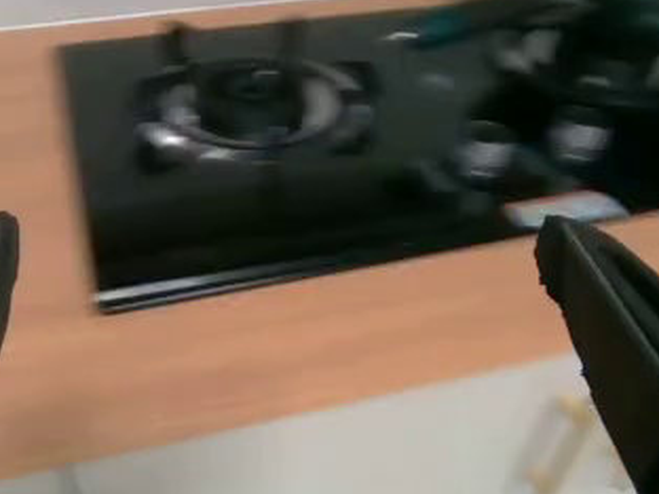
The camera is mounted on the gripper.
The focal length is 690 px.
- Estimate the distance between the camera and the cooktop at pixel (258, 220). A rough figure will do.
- 47 cm
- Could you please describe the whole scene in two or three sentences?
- This is a blurry view of a kitchen, with a black cooktop set into a wood-coloured counter. A burner and silvery round knobs can be seen on it, and a dark teal object is near the top right. Below the counter is a white cabinet front with a light-coloured handle, and dark gripper parts show at the left and right edges.
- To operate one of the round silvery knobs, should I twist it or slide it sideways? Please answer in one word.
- Twist
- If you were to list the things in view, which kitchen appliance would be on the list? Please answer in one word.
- Cooktop
